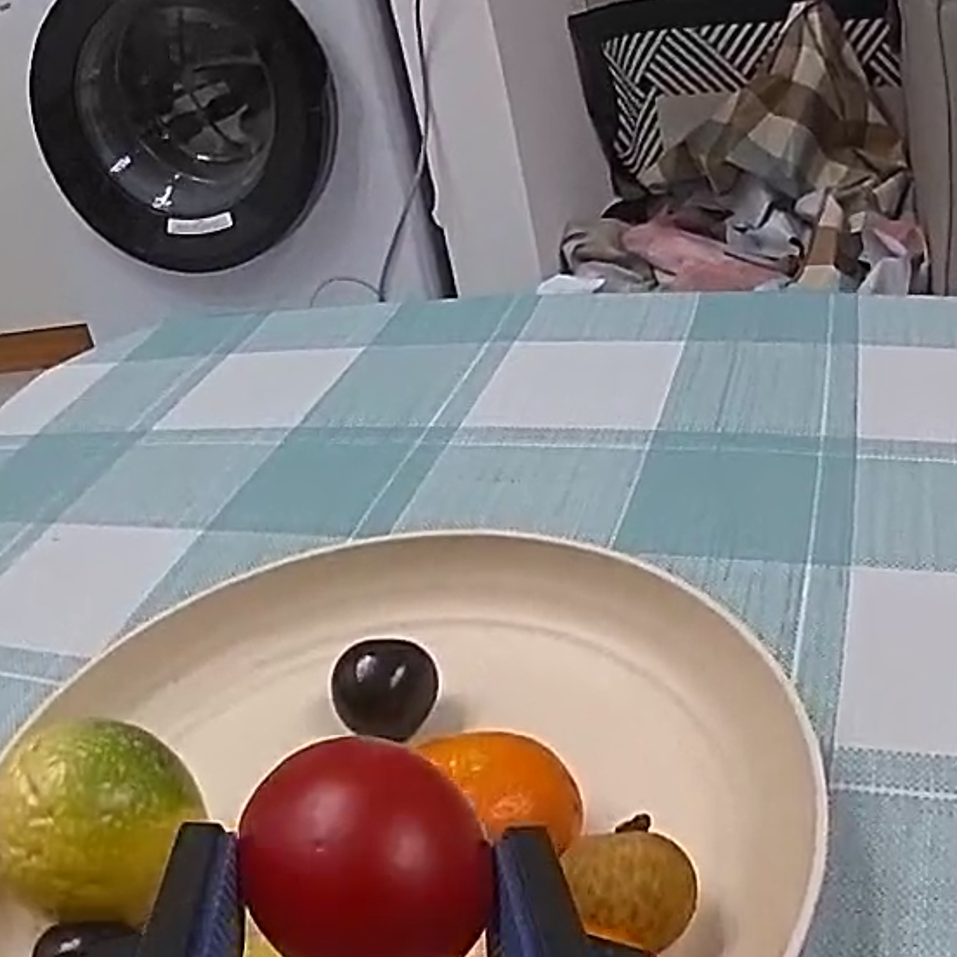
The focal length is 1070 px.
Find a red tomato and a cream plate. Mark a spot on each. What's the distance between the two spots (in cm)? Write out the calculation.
Red tomato: pixel (363, 862), depth ≈ 11.2 cm
Cream plate: pixel (671, 715), depth ≈ 24.9 cm
Difference across the image ≈ 7.5 cm
Depth difference = 24.9 − 11.2 = 13.7 cm
Total distance = √(difference across the image² + depth difference²) = √(7.5² + 13.7²) = 15.6 cm
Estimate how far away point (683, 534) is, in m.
0.319
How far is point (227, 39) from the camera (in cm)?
138.0
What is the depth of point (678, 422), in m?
0.374
